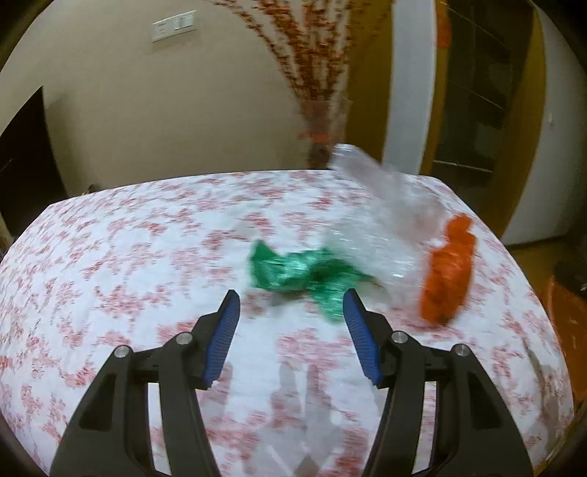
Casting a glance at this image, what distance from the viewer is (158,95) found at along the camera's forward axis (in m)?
0.58

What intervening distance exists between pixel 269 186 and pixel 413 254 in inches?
10.32

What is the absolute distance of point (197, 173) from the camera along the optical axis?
2.644 feet

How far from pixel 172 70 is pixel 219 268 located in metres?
0.76

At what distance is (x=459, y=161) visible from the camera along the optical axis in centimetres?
109.9

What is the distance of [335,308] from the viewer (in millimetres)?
187

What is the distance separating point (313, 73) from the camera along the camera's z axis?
0.35m

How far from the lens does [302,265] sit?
20.0cm

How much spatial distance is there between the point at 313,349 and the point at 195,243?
0.19 m

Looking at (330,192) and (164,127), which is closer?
(330,192)

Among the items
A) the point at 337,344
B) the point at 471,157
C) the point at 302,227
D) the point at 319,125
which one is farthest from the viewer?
the point at 471,157

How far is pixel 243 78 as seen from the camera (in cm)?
59.5

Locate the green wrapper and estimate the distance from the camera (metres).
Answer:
[294,268], 0.197 metres

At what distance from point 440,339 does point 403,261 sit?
0.278 feet

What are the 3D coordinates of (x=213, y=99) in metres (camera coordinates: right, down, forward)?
(-0.267, -0.482, 0.630)

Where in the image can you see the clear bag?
[385,220]

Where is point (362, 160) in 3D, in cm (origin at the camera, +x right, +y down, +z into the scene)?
(5.9, -6.7, 17.5)

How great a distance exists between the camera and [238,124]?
2.307 ft

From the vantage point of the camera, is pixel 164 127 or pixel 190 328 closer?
pixel 190 328

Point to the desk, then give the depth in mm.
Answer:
(110,239), 270 mm
